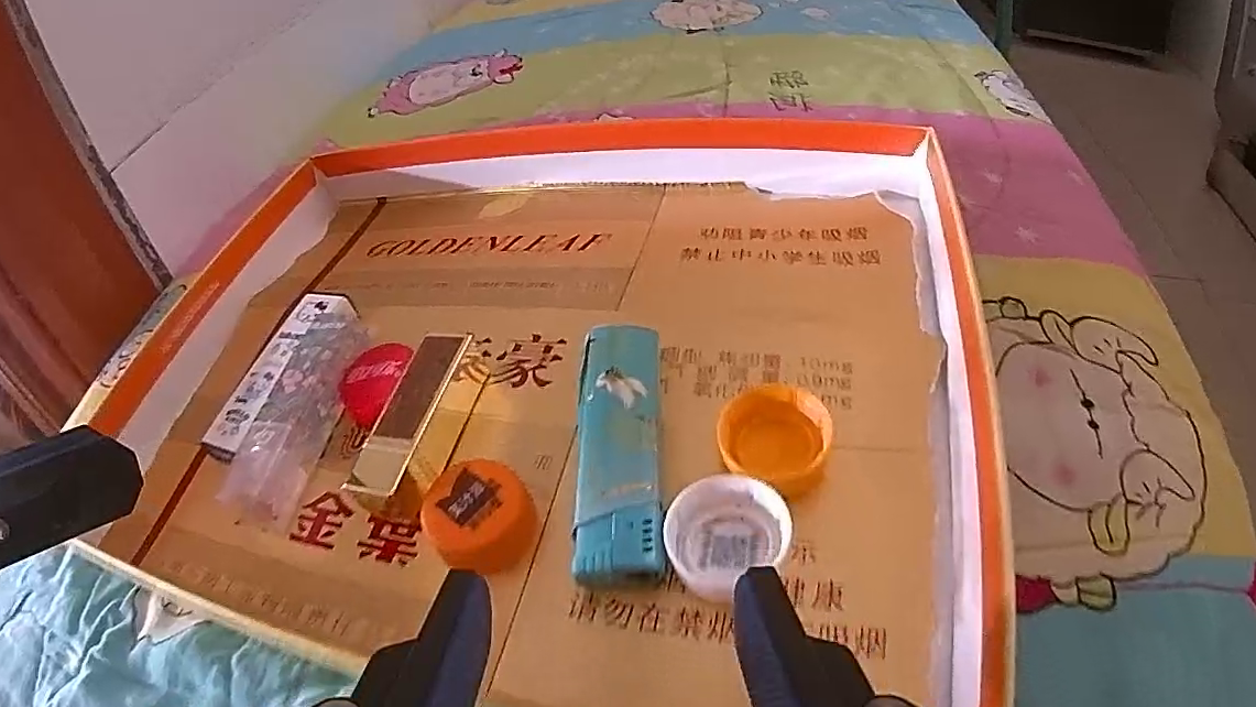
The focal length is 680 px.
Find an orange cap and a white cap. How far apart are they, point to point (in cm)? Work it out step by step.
Orange cap: pixel (480, 518), depth ≈ 17.0 cm
White cap: pixel (724, 528), depth ≈ 16.1 cm
Gap in the image plane ≈ 6.1 cm
Depth gap = 17.0 - 16.1 = 0.9 cm
Straight-line distance = √(gap in the image plane² + depth gap²) = √(6.1² + 0.9²) = 6.2 cm
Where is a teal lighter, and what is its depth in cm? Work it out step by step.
Location: (621, 359)
Edges: (577, 454), (657, 454)
Size in the image = 657 - 577 = 80 px
Actual size ≈ 2.1 cm
Depth = focal length × actual size / size in the image = 680 × 2.1 / 80 = 17.9 cm
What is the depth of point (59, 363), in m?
0.28
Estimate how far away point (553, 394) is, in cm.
20.9
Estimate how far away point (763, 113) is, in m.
0.32
